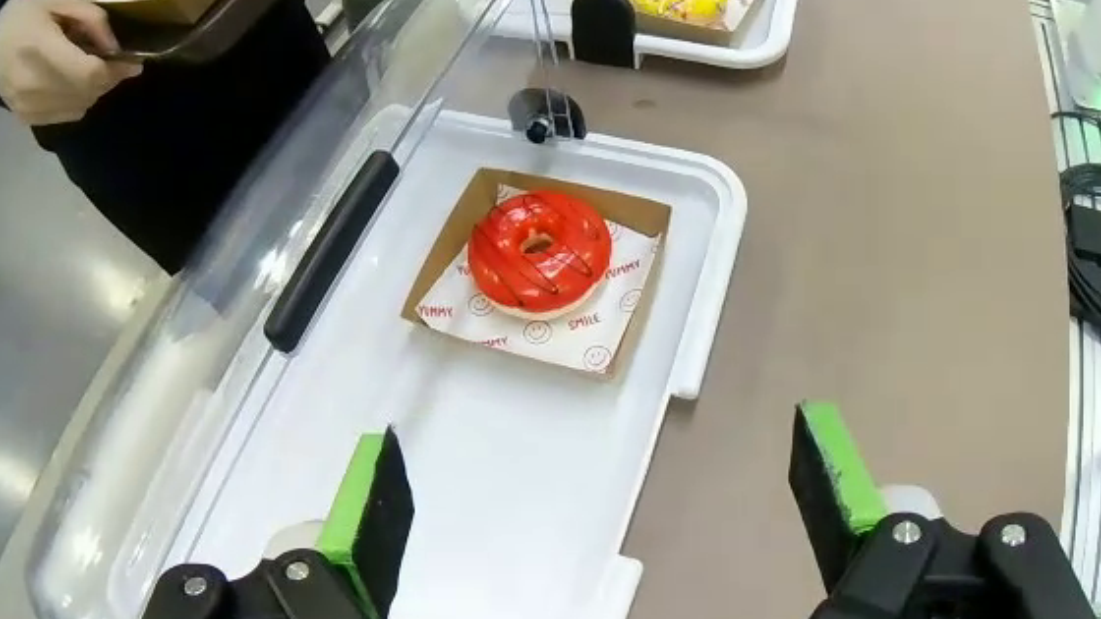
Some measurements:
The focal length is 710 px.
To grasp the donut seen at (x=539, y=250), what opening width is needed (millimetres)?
91 mm
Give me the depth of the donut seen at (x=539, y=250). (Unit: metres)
0.464 m
